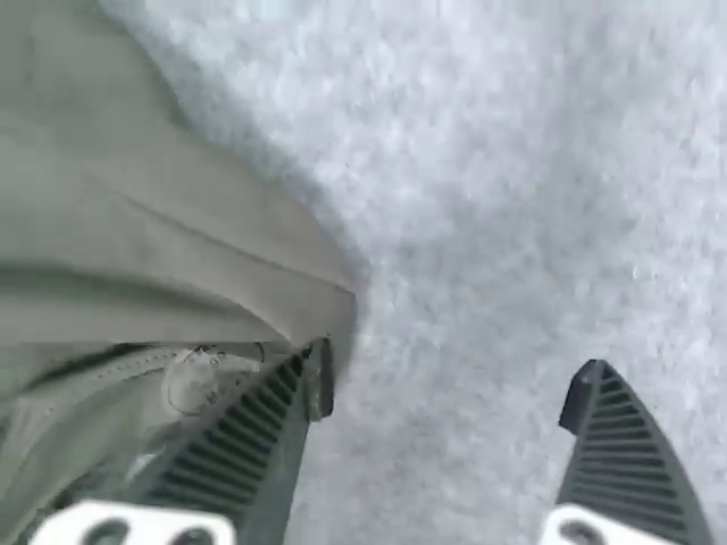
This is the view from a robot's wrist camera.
From where the camera is, is pixel 47,336 the more distant one compared to pixel 468,101?
No
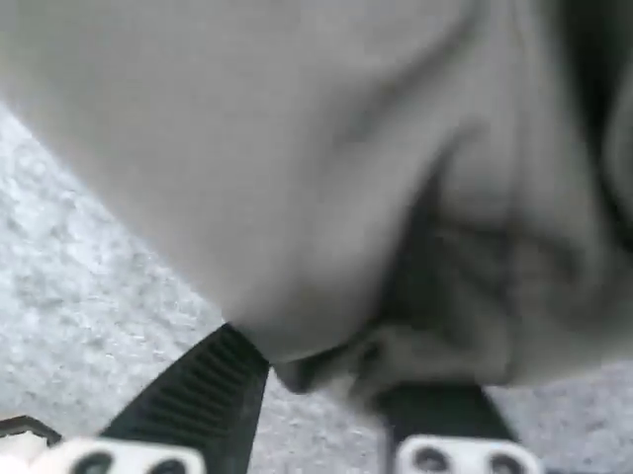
From where the camera is, is pixel 580,41 the more distant one compared to pixel 153,283?
No
